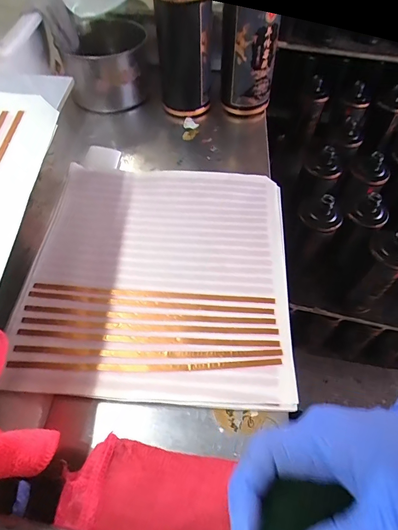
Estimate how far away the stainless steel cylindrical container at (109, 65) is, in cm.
62.6
